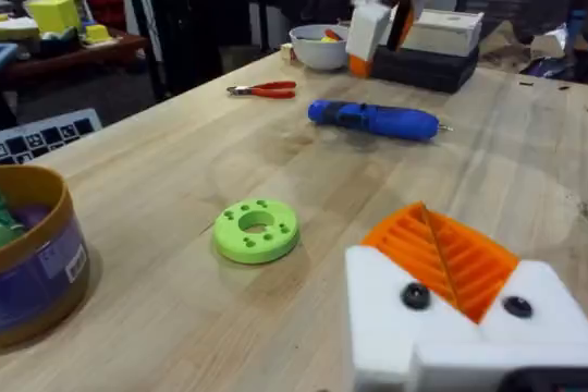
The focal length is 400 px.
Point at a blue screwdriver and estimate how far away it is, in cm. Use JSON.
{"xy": [411, 124], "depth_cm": 58.9}
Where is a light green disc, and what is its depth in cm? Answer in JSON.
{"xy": [250, 248], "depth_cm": 38.9}
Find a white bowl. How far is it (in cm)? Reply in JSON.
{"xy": [321, 54], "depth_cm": 82.6}
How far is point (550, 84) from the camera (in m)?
0.831
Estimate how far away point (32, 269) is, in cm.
29.5
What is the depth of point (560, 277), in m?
0.389
